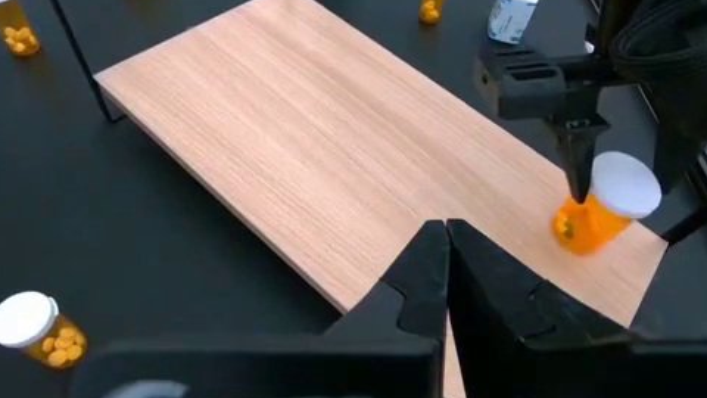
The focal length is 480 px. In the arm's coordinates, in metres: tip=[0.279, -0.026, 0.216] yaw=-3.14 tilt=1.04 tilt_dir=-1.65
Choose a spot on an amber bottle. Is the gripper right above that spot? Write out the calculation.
Amber bottle: pixel (594, 215)
Spot straight below the gripper: below the picture
Gap right in the picture ≈ 0.131 m
Gap up in the picture ≈ 0.101 m
Picture right, in the arm's axes = (cos(yaw), sin(yaw)) = (cos(-3.14), sin(-3.14)) = (-1.000, -0.002)
Picture up, in the arm's axes = (-sin(yaw), cos(yaw)) = (0.002, -1.000)
Move = gap right · picture right + gap up · picture up = 0.131 · (-1.000, -0.002) + 0.101 · (0.002, -1.000) = (-0.131, -0.101) m
Target = tip + move = (0.279, -0.026) + (-0.131, -0.101) = (0.148, -0.127) m
Length of the move = √((-0.131)² + (-0.101)²) = 0.165 m
Lined up (within 0.02 m)? 0.165 ≥ 0.02, so no
